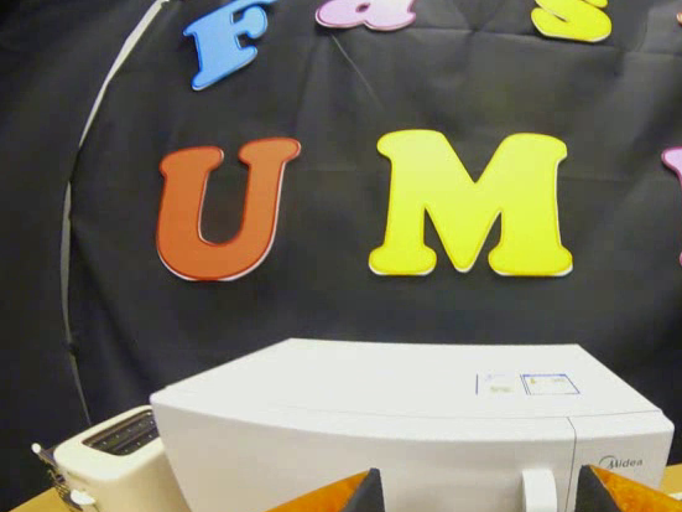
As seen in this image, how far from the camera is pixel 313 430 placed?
24.4cm

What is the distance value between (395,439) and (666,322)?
596mm

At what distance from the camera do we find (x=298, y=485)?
24.8cm

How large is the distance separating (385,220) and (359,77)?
0.344 metres

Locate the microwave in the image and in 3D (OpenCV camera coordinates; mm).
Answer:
(414, 475), at (37, 161, 219)

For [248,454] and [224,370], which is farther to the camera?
[224,370]

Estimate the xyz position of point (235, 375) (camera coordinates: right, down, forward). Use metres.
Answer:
(-0.114, 0.128, 0.380)

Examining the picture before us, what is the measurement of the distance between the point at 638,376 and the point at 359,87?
813 mm

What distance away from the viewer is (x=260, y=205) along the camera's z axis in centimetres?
73.4

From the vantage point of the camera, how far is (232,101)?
78.9 centimetres

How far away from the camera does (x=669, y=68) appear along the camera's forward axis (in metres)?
0.554

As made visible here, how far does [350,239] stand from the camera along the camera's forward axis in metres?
0.687

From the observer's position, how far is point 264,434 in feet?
0.842

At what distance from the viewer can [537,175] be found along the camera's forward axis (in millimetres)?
611

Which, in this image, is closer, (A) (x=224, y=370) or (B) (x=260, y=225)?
(A) (x=224, y=370)

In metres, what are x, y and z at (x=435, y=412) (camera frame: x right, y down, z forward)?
(0.062, 0.127, 0.258)

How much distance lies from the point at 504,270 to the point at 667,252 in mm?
311

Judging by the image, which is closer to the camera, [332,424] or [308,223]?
[332,424]
